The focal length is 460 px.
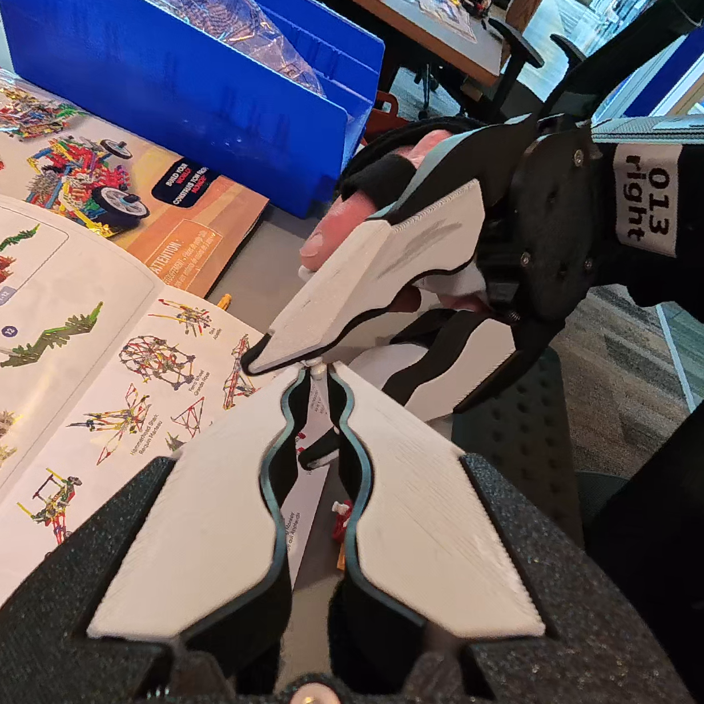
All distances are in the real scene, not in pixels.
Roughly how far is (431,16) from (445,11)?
142mm

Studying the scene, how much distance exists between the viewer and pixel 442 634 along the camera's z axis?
5.9 cm

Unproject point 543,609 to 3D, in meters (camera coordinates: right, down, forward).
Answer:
(0.027, 0.038, 0.063)

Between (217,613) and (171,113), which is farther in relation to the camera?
(171,113)

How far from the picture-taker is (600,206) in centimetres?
20.9

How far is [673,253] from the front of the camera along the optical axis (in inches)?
7.23

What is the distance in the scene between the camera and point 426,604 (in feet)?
0.205

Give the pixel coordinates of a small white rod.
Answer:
(315,367)

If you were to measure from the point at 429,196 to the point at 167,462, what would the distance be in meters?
0.119

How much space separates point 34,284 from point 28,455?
103mm

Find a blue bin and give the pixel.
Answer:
(162, 65)

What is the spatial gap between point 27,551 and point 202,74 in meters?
0.348

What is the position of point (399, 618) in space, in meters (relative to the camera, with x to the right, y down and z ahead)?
(0.007, 0.039, 0.062)

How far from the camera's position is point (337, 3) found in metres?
1.546

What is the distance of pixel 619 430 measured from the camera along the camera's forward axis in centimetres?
180.1

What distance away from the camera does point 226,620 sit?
5.9cm

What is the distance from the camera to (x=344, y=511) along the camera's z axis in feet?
0.817
